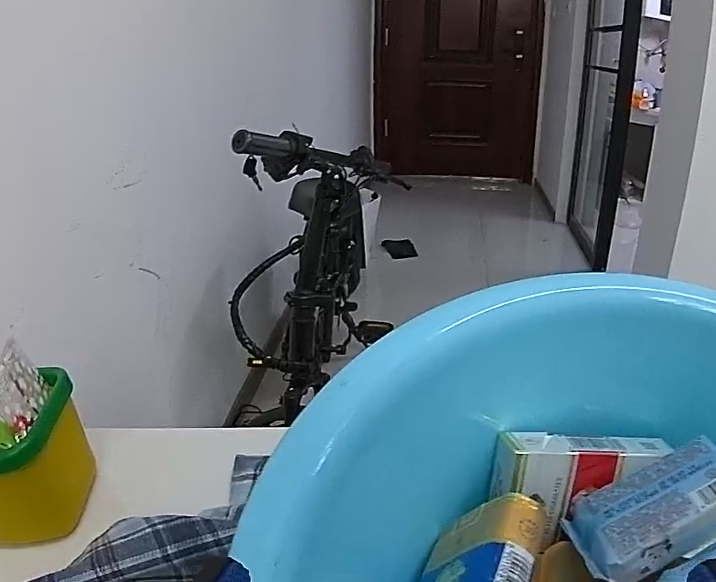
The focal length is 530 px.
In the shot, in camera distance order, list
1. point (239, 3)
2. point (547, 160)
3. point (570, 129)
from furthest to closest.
point (547, 160) → point (570, 129) → point (239, 3)

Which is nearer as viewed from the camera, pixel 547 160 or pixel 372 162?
pixel 372 162

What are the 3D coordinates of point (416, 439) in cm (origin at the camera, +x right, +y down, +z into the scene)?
(2.2, 5.6, 19.2)

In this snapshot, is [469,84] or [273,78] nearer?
[273,78]

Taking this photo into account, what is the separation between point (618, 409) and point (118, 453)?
1.200 ft

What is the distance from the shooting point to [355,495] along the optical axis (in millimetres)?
164

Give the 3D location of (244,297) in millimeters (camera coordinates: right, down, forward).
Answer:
(-362, 12, 1661)

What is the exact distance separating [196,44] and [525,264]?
1846mm

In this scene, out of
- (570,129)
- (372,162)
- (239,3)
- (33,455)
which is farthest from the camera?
(570,129)

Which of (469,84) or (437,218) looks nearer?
(437,218)

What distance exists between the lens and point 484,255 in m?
2.62

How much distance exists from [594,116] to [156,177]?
2228mm

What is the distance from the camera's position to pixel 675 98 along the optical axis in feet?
4.06

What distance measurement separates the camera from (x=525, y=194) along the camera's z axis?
3602 millimetres

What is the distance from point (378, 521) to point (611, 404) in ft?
0.43

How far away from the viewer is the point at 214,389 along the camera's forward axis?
1.42 m

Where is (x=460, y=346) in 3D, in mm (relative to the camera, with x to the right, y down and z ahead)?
(40, 22, 203)

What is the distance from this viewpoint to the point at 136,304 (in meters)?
1.05

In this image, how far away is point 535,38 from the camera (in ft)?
11.08

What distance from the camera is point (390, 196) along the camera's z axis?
11.777ft

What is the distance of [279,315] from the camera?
2.00 meters

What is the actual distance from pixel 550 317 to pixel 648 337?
0.05m

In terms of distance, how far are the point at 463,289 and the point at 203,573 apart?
2.23 m
